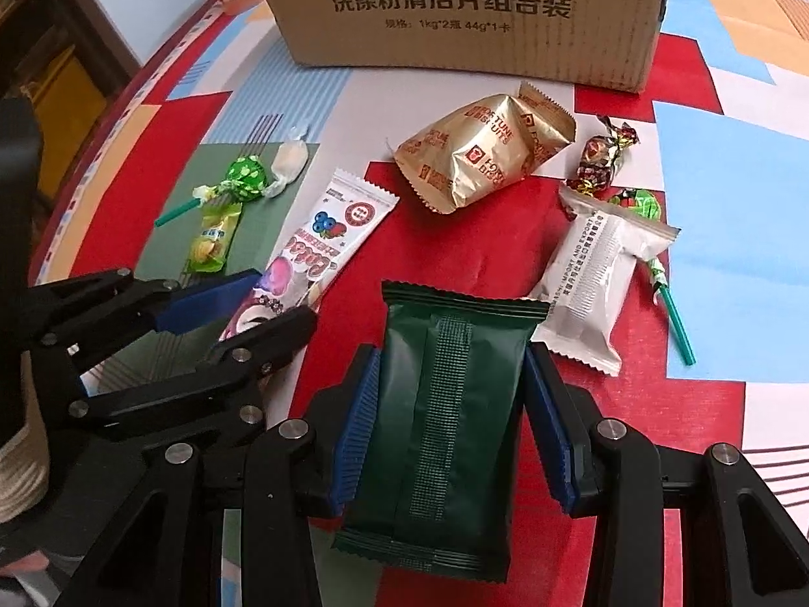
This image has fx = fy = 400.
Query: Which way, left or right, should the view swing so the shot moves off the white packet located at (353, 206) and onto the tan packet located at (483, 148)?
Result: right
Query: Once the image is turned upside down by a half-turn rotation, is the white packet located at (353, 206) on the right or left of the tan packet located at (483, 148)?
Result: right
